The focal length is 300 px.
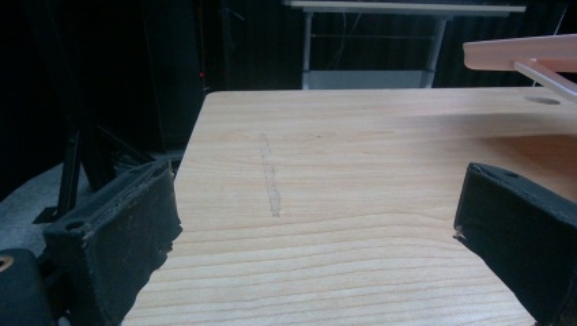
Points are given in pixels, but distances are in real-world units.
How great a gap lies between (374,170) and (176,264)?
0.644 ft

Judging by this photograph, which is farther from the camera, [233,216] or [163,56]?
[163,56]

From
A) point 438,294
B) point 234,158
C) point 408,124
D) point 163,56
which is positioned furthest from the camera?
point 163,56

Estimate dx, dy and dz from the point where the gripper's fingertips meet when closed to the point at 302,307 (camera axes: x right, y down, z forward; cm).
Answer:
(-0.2, 7.3, 5.0)

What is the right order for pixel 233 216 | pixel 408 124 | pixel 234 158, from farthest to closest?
pixel 408 124 > pixel 234 158 > pixel 233 216

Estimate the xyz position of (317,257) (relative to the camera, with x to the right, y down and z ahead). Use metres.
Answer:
(0.019, 0.062, 0.195)

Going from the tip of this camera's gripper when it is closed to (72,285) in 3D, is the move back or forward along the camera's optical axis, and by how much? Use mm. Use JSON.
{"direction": "back", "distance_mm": 54}

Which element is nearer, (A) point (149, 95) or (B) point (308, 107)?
(B) point (308, 107)

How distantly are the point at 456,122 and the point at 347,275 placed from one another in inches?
12.28

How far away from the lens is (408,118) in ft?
1.341

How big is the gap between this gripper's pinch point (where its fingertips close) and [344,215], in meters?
0.128

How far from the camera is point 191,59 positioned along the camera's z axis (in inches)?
53.00

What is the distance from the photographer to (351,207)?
0.791 feet

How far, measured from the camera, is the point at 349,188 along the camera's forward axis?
0.265 m

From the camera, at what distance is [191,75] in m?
1.378

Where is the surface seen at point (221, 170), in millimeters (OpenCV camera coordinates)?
(-66, 7, 289)

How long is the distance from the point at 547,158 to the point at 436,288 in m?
0.246

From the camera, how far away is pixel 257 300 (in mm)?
167

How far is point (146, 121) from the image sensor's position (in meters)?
1.426

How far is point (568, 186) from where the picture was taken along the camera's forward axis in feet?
0.874

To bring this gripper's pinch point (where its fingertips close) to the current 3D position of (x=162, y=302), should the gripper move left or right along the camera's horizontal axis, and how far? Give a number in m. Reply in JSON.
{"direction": "left", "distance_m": 0.081}

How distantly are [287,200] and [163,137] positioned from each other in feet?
4.582

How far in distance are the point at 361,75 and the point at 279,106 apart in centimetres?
132.4

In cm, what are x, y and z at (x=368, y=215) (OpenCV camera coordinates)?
(6.2, 4.1, 23.2)

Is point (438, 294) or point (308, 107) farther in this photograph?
point (308, 107)

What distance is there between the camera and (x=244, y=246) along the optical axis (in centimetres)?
20.3

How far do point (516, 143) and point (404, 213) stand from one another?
0.709 ft
